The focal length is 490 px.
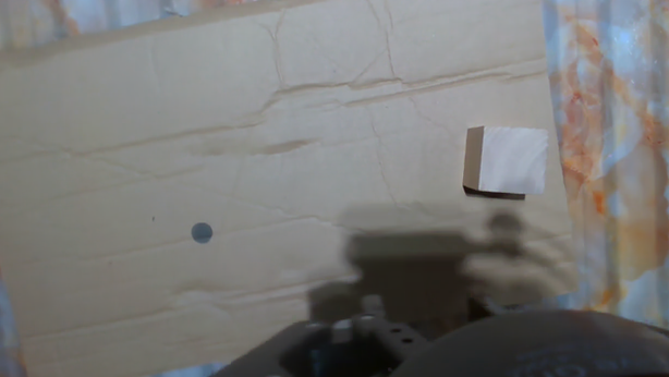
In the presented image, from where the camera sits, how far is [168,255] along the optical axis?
426 millimetres

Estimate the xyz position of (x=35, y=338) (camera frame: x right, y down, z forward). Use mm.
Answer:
(-261, 131, 434)

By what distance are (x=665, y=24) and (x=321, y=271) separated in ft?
1.17

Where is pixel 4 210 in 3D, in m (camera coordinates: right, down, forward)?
(-0.279, 0.019, 0.422)

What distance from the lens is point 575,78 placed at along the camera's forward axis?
1.361ft

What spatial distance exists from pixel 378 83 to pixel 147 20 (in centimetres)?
19.8

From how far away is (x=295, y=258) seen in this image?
0.42 metres

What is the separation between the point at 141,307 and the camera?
1.411 ft

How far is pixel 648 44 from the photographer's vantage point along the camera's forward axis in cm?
41.2

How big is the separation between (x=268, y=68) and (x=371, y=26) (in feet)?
0.30

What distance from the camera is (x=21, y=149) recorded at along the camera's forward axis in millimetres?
417

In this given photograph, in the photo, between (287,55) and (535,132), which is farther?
(287,55)

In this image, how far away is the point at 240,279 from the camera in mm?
426

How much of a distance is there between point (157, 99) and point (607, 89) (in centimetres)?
37.8

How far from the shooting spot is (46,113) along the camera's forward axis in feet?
1.36

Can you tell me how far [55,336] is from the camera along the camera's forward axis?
434mm

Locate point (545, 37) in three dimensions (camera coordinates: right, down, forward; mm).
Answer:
(176, -126, 411)

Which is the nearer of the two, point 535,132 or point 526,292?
point 535,132

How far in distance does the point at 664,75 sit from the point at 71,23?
0.50 metres

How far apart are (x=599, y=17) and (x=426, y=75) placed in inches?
6.04
